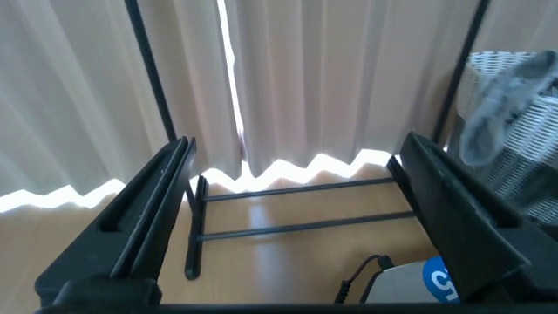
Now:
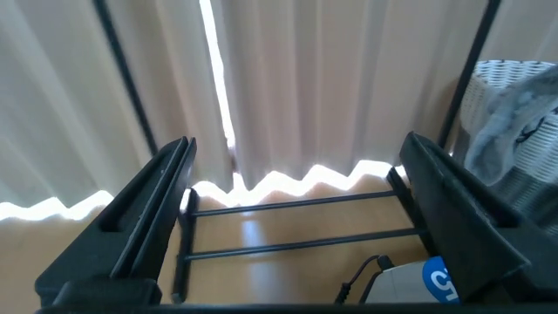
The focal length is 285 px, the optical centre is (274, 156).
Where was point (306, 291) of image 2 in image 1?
[312, 269]
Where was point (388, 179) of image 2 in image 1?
[388, 167]
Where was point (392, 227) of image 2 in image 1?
[392, 210]
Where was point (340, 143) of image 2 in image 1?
[342, 132]
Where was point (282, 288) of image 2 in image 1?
[289, 266]
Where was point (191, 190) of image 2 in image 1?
[200, 177]
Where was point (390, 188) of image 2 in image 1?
[389, 175]
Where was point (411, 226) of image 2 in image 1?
[410, 209]
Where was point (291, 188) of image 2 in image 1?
[296, 176]
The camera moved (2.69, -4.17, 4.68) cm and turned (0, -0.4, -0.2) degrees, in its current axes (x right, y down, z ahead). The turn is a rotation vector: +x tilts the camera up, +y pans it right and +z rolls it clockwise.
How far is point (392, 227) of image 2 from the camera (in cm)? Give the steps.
Same point in image 1: (392, 210)
Lens distortion: small
With the camera's turn undone = (392, 210) rotated by (0, 0.4, 0.2) degrees = (394, 211)
Shift in y = 211 − 227 = -16 px
Pixels from centre = 211 − 156 = 55 px
Depth = (focal length × move down − pixels from centre × move ahead) / shift = (285 × (-4.17) − 55 × 4.68) / (-16) = (-1188.45 − 257.4) / (-16) = -1445.85 / (-16) = 90.4 cm
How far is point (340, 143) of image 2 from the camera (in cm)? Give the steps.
Same point in image 1: (342, 132)
Lens distortion: small
With the camera's turn undone = (342, 132) rotated by (0, 0.4, 0.2) degrees = (344, 132)
Shift in y = 132 − 143 = -11 px
Pixels from centre = 132 − 156 = -24 px
Depth = (focal length × move down − pixels from centre × move ahead) / shift = (285 × (-4.17) − (-24) × 4.68) / (-11) = (-1188.45 − (-112.32)) / (-11) = -1076.13 / (-11) = 97.8 cm
